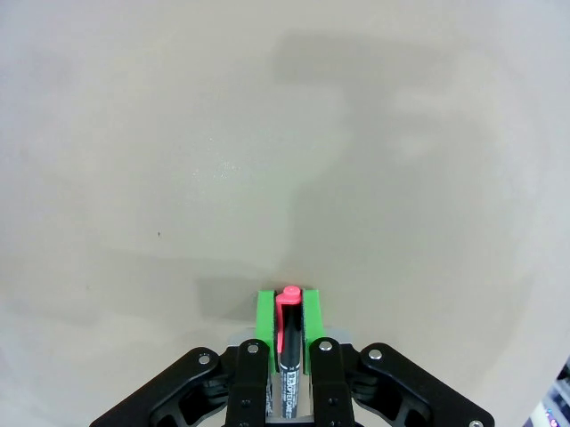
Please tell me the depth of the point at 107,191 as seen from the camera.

14.1 cm.

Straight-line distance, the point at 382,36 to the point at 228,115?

7.6 cm.

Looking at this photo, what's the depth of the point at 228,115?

13.1 cm.

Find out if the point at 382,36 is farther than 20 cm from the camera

No.

